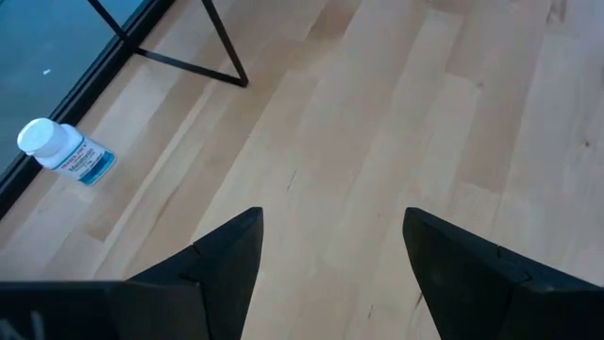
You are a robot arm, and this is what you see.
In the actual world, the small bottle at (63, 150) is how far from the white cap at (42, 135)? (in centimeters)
2.3cm
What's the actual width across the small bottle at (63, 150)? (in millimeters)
49mm
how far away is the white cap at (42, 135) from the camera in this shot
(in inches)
12.3in
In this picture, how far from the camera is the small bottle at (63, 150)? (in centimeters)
32.6cm
